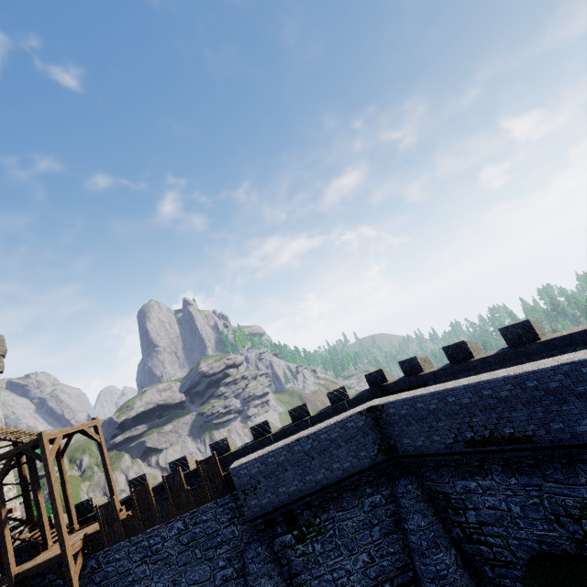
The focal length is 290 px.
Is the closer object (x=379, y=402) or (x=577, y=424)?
(x=577, y=424)

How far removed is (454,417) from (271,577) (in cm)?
1165

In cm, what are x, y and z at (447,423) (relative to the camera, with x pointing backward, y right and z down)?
(-1268, 664, 561)

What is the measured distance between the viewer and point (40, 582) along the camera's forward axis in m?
15.5

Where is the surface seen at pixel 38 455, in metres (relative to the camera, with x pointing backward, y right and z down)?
(-15.82, -13.72, 8.73)

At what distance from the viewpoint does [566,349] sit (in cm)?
1260

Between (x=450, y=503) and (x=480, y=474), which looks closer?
(x=480, y=474)

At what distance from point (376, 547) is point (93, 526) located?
1660 centimetres

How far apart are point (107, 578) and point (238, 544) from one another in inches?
280

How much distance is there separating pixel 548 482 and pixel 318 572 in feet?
37.0

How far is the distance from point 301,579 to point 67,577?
452 inches

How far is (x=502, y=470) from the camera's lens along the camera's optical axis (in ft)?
38.9

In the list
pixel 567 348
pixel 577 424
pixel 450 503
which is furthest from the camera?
pixel 450 503

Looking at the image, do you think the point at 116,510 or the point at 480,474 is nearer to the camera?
the point at 480,474

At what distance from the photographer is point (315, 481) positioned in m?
14.9

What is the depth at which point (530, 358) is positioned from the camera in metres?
13.5

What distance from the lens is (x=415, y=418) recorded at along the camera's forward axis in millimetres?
13672

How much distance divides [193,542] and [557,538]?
1614cm

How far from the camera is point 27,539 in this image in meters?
17.0

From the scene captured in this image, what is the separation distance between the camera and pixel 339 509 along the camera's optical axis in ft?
49.3

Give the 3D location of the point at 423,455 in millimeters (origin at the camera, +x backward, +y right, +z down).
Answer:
(-13711, 6063, 7562)

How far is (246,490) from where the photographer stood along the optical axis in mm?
15172

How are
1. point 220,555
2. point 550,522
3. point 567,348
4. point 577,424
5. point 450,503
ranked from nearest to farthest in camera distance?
point 577,424 → point 550,522 → point 567,348 → point 450,503 → point 220,555
